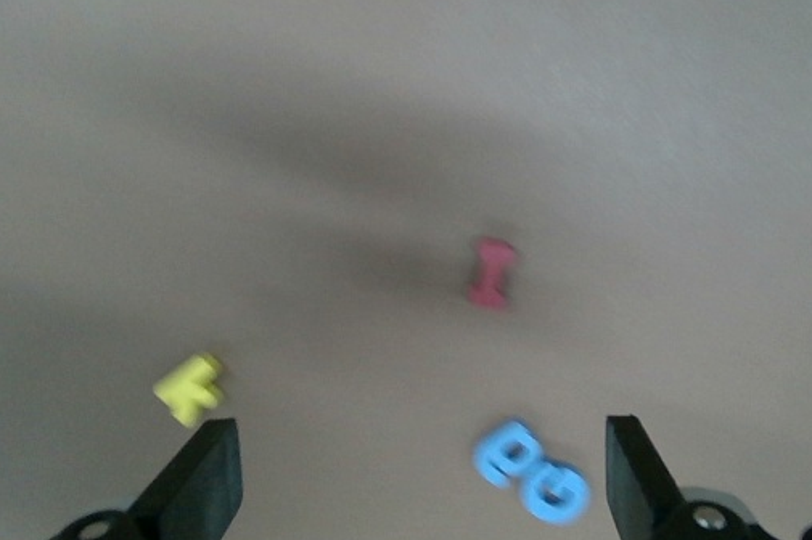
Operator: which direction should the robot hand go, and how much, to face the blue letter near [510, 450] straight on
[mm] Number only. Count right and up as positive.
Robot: +35, -86
